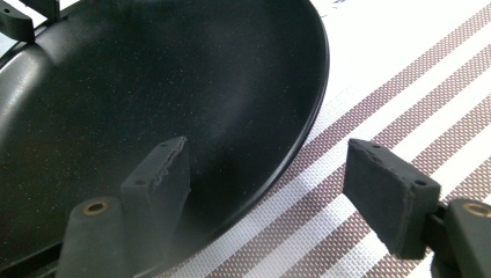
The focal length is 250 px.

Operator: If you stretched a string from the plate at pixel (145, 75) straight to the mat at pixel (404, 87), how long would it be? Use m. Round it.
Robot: 0.17 metres
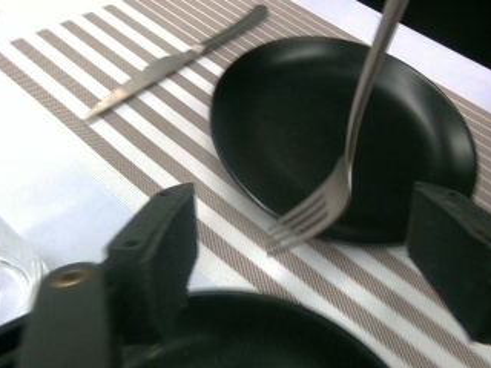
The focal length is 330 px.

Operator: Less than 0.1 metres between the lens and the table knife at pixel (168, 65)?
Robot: no
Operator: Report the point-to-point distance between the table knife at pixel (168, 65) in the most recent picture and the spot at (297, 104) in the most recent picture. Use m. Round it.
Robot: 0.12 metres
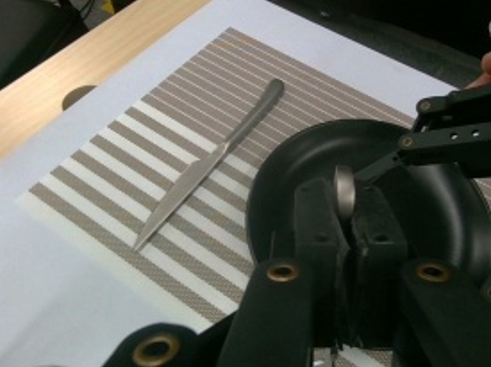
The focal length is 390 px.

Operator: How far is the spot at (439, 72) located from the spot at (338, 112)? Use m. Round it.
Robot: 1.24 metres
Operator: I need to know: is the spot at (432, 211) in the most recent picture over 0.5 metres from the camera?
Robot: no
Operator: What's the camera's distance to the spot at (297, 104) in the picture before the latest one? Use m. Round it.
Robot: 0.28 metres
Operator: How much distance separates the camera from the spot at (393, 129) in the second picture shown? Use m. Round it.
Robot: 0.28 metres
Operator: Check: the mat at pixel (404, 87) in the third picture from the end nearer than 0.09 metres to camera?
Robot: no
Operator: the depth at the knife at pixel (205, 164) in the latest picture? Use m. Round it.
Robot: 0.37 metres
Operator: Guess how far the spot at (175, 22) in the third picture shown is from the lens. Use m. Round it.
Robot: 0.52 metres
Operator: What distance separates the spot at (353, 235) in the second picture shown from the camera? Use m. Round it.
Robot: 0.20 metres
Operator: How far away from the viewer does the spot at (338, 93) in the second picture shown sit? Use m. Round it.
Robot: 0.30 metres
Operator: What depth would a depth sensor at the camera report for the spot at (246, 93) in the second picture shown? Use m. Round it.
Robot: 0.27 metres
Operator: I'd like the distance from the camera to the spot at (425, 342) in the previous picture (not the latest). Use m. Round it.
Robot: 0.20 metres
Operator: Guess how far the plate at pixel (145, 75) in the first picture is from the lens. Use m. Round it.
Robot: 0.17 metres
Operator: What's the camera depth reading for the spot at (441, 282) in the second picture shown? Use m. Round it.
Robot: 0.08 metres
